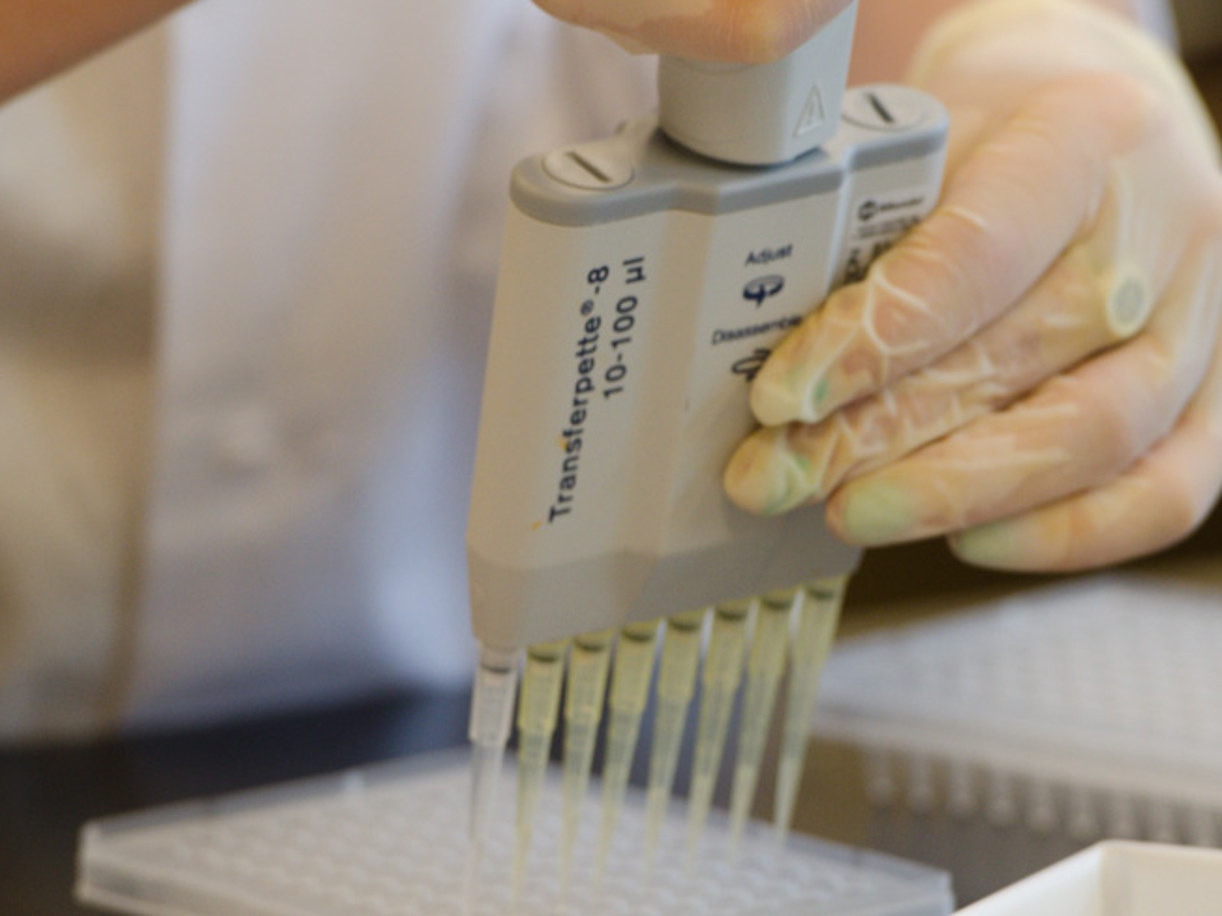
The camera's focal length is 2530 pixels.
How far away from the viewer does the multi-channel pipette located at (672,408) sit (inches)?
17.9 in.

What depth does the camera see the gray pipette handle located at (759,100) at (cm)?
44.2 cm.

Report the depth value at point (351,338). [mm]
632 mm.

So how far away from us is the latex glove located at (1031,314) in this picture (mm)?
505 mm.

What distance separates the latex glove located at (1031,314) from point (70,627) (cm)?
25.5 cm.

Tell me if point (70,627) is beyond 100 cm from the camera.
Nope.

